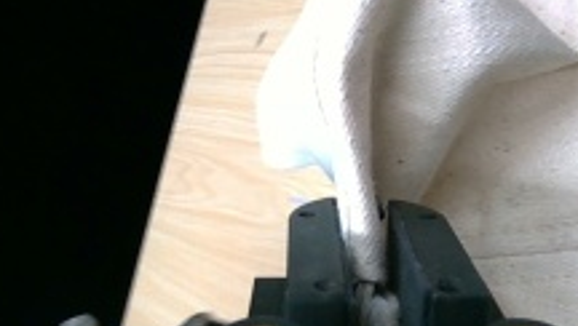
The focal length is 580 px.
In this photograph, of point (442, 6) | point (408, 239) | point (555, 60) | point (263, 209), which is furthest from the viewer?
point (263, 209)

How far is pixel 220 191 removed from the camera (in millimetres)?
511

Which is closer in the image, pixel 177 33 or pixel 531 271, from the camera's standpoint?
pixel 531 271

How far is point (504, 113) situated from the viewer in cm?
15.5

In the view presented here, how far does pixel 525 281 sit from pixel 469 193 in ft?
0.101

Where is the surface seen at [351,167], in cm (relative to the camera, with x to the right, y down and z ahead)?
(1.1, 0.1, 10.1)

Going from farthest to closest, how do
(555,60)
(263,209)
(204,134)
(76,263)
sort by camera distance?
(76,263), (204,134), (263,209), (555,60)

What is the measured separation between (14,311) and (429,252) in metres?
1.000

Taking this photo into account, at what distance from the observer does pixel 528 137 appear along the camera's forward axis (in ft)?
0.523

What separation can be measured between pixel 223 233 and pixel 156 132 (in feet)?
1.813

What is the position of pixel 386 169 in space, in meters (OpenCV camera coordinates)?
(0.023, 0.002, 0.134)

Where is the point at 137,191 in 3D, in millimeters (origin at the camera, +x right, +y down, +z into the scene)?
(-259, 50, 1012)

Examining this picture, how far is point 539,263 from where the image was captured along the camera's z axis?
0.530ft

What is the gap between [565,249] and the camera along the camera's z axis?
0.158 m

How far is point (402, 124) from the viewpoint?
0.130 m

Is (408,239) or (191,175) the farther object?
(191,175)

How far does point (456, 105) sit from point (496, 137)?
35mm

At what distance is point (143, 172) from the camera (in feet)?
3.319

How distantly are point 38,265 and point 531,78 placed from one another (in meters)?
0.943

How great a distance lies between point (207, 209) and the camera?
1.709ft

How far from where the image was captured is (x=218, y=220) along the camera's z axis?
50.6cm

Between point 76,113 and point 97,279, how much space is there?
284mm

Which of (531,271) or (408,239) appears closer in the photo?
(408,239)
